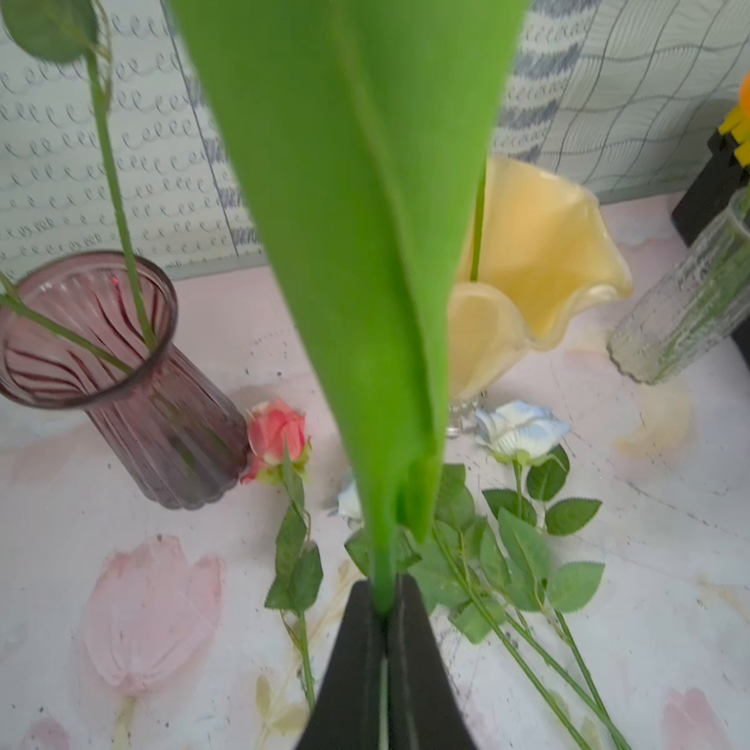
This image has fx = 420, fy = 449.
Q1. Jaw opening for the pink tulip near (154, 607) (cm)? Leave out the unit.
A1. 10.8

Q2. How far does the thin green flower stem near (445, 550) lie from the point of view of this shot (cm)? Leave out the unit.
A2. 36.6

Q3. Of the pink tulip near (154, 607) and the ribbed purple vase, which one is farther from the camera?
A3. pink tulip

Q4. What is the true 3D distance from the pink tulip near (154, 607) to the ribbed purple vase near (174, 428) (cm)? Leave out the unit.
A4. 16.7

